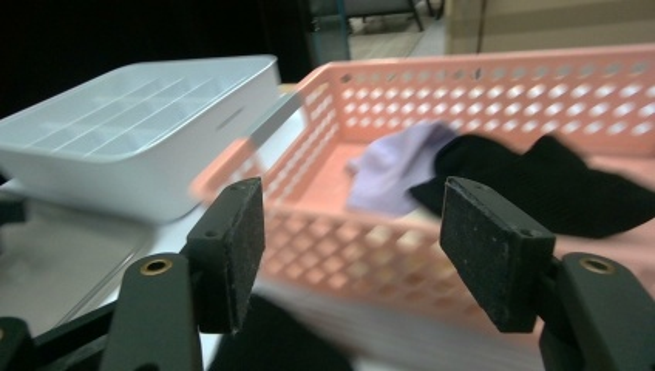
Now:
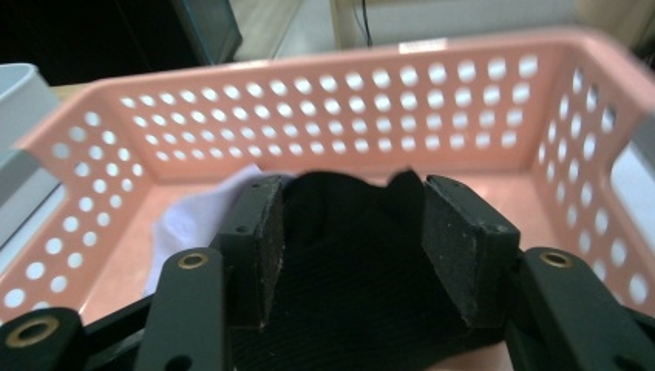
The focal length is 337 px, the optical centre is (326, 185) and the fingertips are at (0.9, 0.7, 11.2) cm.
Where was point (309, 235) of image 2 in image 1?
[474, 167]
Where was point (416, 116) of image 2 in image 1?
[562, 104]
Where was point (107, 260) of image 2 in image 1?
[309, 184]
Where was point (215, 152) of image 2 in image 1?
[392, 122]
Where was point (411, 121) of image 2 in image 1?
[558, 107]
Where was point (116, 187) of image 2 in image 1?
[322, 138]
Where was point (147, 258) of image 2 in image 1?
[342, 181]
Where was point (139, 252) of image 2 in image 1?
[334, 178]
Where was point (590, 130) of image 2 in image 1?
out of view
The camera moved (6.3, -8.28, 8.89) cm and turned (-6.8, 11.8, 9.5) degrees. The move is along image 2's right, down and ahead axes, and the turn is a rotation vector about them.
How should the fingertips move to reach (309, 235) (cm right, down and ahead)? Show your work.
Match in image 1: (474, 167)
Lens distortion: small
With the camera's turn undone = (474, 167) rotated by (6.8, -11.8, -9.5) degrees = (391, 111)
Disparity in y = 111 − 235 = -124 px
Pixels from centre = 111 − 185 = -74 px
Depth = (focal length × move down − pixels from centre × move ahead) / disparity = (337 × (-8.28) − (-74) × 8.89) / (-124) = (-2790.36 − (-657.86)) / (-124) = -2132.5 / (-124) = 17.2 cm
Right of the camera = (x − centre x) × depth / focal length = (309 − 326) × 17.2 / 337 = -0.9 cm
Down from the camera = (y − centre y) × depth / focal length = (235 − 185) × 17.2 / 337 = 2.6 cm
From the fingertips = (right, down, depth) − fingertips = (-0.9, 2.6, 17.2) − (0.9, 0.7, 11.2) = (-1.8, 1.9, 6.0) cm
Between the fingers? no
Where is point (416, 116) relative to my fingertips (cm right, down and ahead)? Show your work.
Match in image 1: (562, 104)
Lens distortion: small
With the camera's turn undone = (562, 104) rotated by (6.8, -11.8, -9.5) degrees = (460, 41)
Disparity in y = 41 − 116 = -75 px
Pixels from centre = 41 − 185 = -144 px
Depth = (focal length × move down − pixels from centre × move ahead) / disparity = (337 × (-8.28) − (-144) × 8.89) / (-75) = (-2790.36 − (-1280.16)) / (-75) = -1510.2 / (-75) = 20.1 cm
Right of the camera = (x − centre x) × depth / focal length = (416 − 326) × 20.1 / 337 = 5.4 cm
Down from the camera = (y − centre y) × depth / focal length = (116 − 185) × 20.1 / 337 = -4.1 cm
From the fingertips = (right, down, depth) − fingertips = (5.4, -4.1, 20.1) − (0.9, 0.7, 11.2) = (4.5, -4.8, 8.9) cm
Between the fingers? no
